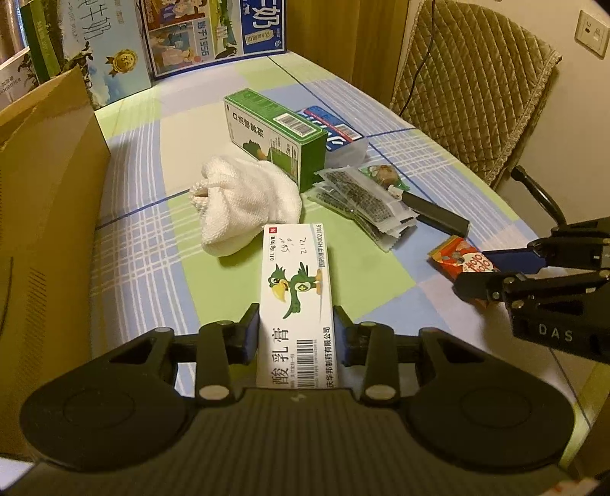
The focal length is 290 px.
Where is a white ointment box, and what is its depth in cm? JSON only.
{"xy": [297, 282], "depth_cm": 15.3}
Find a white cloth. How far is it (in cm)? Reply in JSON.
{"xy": [248, 202], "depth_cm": 18.8}
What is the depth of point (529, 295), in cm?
11.2
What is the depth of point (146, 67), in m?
0.389
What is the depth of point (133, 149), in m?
0.297
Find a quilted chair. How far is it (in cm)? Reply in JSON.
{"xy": [469, 84], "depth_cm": 54.4}
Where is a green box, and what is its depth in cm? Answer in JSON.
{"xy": [275, 134], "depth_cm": 22.4}
